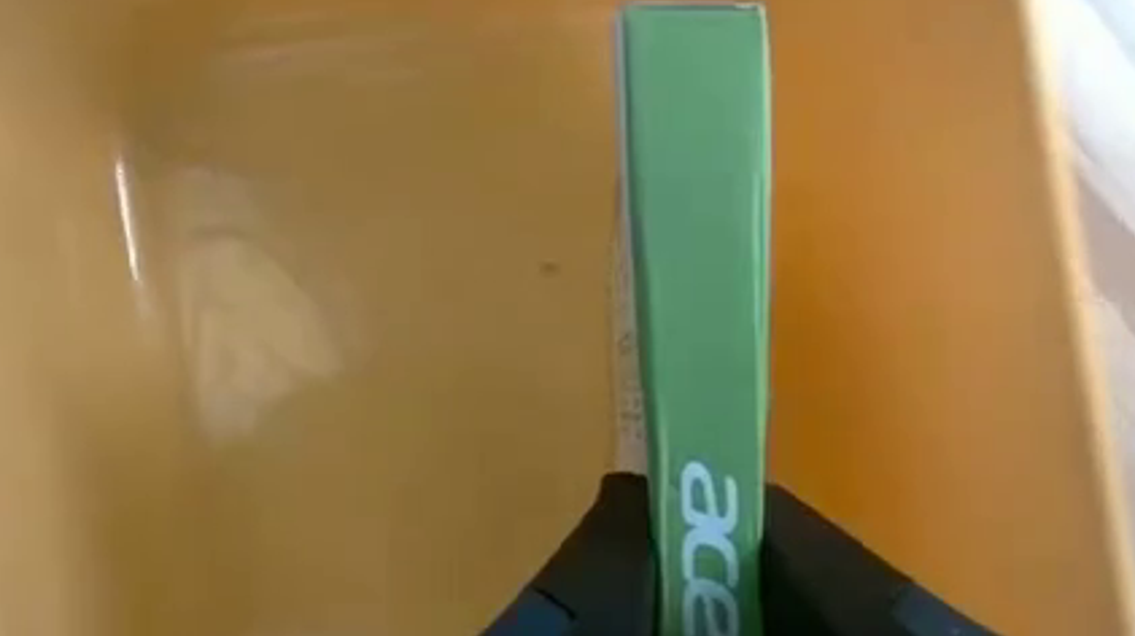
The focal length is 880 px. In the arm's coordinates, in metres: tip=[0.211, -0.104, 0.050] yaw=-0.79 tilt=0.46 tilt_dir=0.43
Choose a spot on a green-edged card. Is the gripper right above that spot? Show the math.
Green-edged card: at (691, 249)
Going straight down, the gripper lands at: (619, 474)
Offset right in the picture: about -0.011 m (measured parallel to the ground, though from here the point appears right of the landing spot)
Offset up in the picture: about 0.025 m
Picture right, in the arm's axes = (cos(yaw), sin(yaw)) = (cos(-0.79), sin(-0.79)) = (0.704, -0.710)
Picture up, in the arm's axes = (-sin(yaw), cos(yaw)) = (0.710, 0.704)
Move = offset right * picture right + offset up * picture up = -0.011 * (0.704, -0.710) + 0.025 * (0.710, 0.704) = (0.010, 0.025) m
Target = tip + move = (0.211, -0.104) + (0.010, 0.025) = (0.221, -0.079) m
Length of the move = sqrt(0.010^2 + 0.025^2) = 0.027 m
Lined up (within 0.02 m)? 0.027 >= 0.02, so no
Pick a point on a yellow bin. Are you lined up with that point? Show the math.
Yellow bin: at (39, 410)
Going straight down, the gripper lands at: (619, 474)
Offset right in the picture: about -0.091 m
Offset up in the picture: about 0.012 m
Picture right, in the arm's axes = (cos(yaw), sin(yaw)) = (cos(-0.79), sin(-0.79)) = (0.704, -0.710)
Picture up, in the arm's axes = (-sin(yaw), cos(yaw)) = (0.710, 0.704)
Move = offset right * picture right + offset up * picture up = -0.091 * (0.704, -0.710) + 0.012 * (0.710, 0.704) = (-0.056, 0.073) m
Target = tip + move = (0.211, -0.104) + (-0.056, 0.073) = (0.155, -0.031) m
Length of the move = sqrt((-0.056)^2 + 0.073^2) = 0.092 m
Lined up (within 0.02 m)? 0.092 >= 0.02, so no
